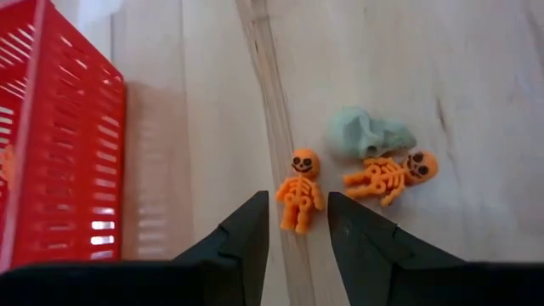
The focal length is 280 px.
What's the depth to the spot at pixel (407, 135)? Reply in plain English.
Around 10.5 centimetres.
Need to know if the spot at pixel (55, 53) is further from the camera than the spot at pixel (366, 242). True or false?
true
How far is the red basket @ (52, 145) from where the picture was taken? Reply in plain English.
11.2 centimetres from the camera.
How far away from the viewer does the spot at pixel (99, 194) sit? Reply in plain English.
Around 13.4 centimetres.
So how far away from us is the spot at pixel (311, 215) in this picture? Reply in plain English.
That's 11.6 centimetres.
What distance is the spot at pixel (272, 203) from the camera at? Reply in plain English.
Estimated at 12.6 centimetres.
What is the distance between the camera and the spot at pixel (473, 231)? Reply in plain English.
About 10.1 centimetres.
